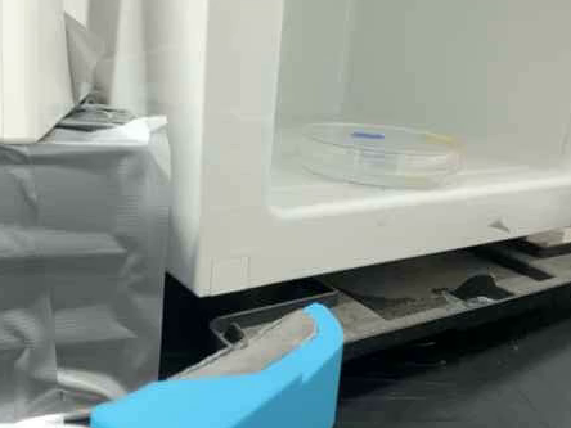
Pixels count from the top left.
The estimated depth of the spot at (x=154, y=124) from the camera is 22 centimeters.
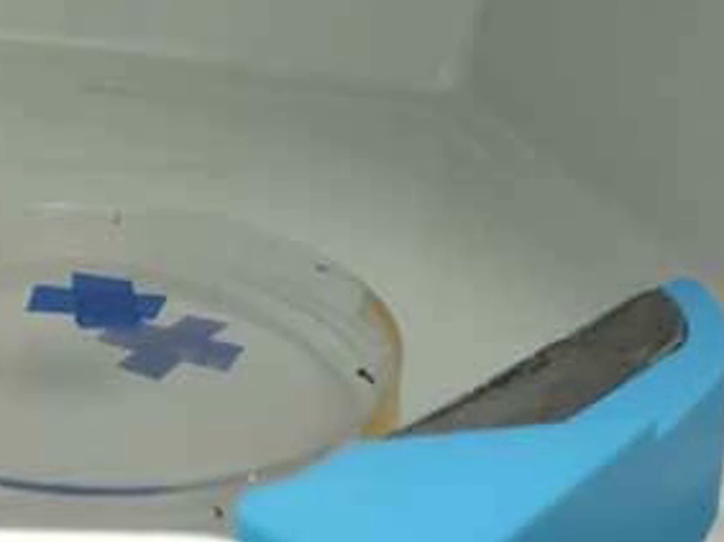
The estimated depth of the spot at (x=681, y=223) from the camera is 31 centimeters.
